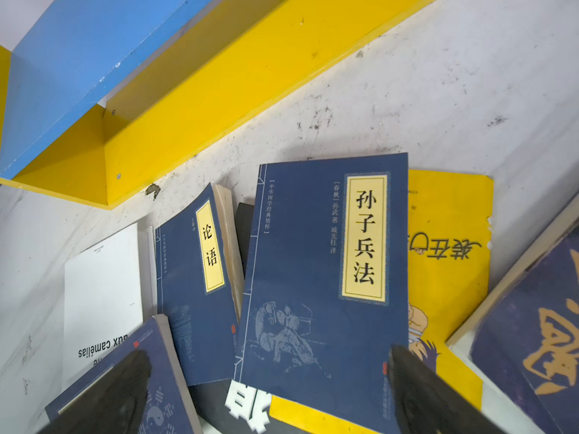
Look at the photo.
Prompt: Scanning the image from left to right, is the navy book seen at [324, 310] passed before the white book seen at [108, 273]?
Response: No.

Prompt: Should a rope on the blue board seen at [88, 41] be pulled leftwards to centre it in the frame?
Response: No.

Prompt: Would the navy book seen at [324, 310] have to move rightward in the image to sit directly above or below the white book seen at [108, 273]?
Response: No.

